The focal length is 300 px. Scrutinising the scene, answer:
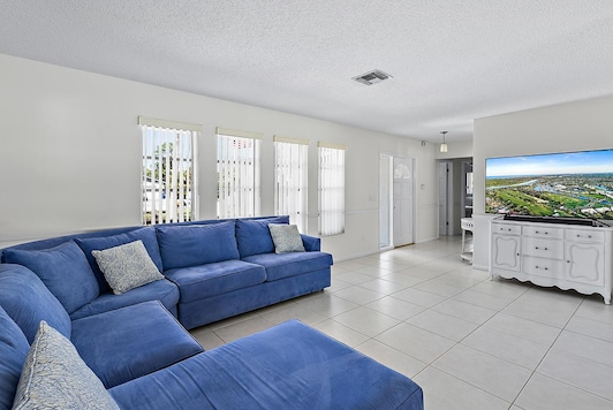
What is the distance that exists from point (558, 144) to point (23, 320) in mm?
5820

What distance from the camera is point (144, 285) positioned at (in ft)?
8.67

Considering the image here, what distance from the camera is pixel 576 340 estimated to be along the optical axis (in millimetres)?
2856

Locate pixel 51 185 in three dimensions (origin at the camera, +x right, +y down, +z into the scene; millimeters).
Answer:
(-2505, -191, 2827)

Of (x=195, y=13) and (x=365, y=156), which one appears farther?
(x=365, y=156)

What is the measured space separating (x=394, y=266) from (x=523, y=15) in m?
4.03

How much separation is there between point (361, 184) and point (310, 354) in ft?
15.5

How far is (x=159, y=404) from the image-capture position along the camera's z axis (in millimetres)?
1230

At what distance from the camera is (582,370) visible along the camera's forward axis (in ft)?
7.90

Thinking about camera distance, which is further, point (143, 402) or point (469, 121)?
point (469, 121)

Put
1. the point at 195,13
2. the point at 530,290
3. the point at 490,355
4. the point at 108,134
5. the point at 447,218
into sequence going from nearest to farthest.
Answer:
1. the point at 195,13
2. the point at 490,355
3. the point at 108,134
4. the point at 530,290
5. the point at 447,218

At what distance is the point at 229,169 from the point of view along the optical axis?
409cm

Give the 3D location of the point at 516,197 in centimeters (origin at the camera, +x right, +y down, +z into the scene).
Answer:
(313, -13, 470)

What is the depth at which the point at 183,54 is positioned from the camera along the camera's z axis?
2615 mm

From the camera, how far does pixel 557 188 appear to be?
14.2ft

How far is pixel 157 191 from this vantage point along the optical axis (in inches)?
137

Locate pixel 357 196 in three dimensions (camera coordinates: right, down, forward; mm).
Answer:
(986, -187, 5988)

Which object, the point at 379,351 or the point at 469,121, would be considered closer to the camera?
the point at 379,351

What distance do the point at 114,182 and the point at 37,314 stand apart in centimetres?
212

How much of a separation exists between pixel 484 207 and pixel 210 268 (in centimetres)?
442

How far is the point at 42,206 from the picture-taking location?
9.17ft

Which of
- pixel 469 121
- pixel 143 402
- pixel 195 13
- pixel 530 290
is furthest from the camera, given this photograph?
pixel 469 121

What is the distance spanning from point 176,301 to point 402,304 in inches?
97.2
